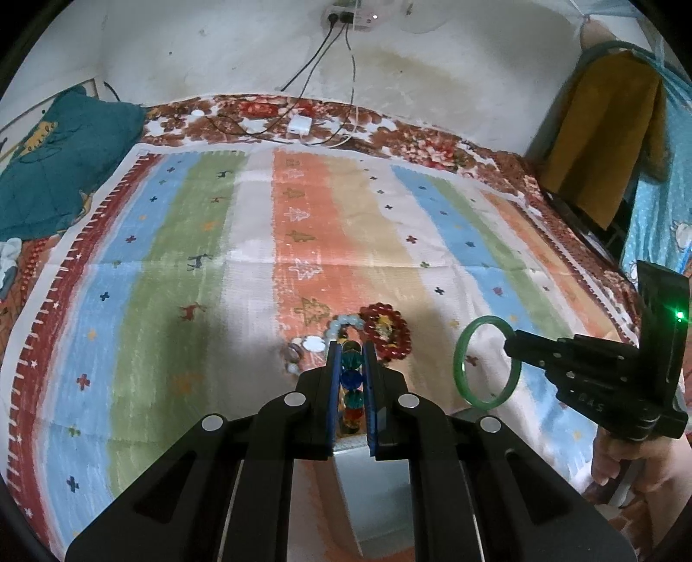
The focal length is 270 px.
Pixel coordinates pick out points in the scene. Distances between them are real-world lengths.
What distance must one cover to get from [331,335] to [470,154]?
101.0 cm

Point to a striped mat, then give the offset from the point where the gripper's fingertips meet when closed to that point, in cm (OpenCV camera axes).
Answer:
(259, 225), offset (-13.8, -12.6, 24.9)

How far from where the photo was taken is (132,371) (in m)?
0.19

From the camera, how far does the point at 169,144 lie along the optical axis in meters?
0.51

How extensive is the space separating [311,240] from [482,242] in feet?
1.23

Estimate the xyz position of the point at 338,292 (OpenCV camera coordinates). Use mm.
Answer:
(-15, 8, 332)

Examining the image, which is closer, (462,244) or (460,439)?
(460,439)

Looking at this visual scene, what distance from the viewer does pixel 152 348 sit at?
0.21m

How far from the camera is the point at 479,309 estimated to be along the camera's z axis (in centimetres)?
37.2

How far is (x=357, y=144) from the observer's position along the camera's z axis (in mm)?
721

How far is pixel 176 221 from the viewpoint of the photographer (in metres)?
0.34

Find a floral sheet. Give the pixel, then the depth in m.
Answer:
(432, 146), 0.860 m

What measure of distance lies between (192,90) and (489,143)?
131.3 centimetres

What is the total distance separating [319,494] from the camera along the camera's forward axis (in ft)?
0.55

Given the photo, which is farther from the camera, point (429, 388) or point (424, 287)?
point (424, 287)

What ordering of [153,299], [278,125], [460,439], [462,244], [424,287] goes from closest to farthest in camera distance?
[460,439] < [153,299] < [424,287] < [462,244] < [278,125]

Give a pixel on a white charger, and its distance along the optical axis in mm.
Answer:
(301, 124), 717 mm

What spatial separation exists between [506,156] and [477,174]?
0.31 meters

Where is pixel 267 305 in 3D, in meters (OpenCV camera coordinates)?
(-0.094, 0.022, 0.289)

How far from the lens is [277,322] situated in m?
0.28
